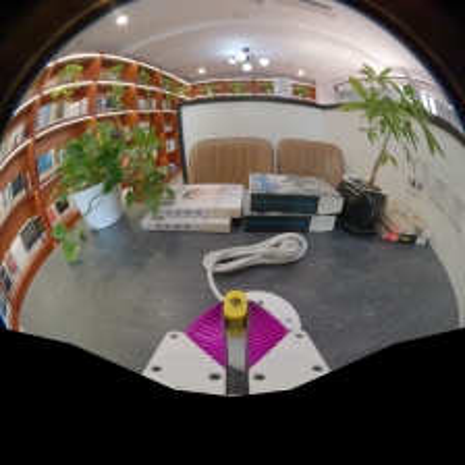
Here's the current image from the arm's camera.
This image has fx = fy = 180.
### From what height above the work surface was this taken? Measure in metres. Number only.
0.218

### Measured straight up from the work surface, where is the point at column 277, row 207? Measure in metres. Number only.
0.054

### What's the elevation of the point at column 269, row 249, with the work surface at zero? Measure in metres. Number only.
0.035

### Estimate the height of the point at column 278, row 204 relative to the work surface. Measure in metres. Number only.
0.062

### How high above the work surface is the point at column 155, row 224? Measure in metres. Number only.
0.017

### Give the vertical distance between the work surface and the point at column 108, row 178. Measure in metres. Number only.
0.136

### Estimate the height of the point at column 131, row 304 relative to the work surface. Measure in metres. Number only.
0.000

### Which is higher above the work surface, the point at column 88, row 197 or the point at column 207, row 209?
point at column 88, row 197

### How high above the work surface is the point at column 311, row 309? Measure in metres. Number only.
0.000

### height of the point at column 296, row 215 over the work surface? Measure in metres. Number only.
0.041

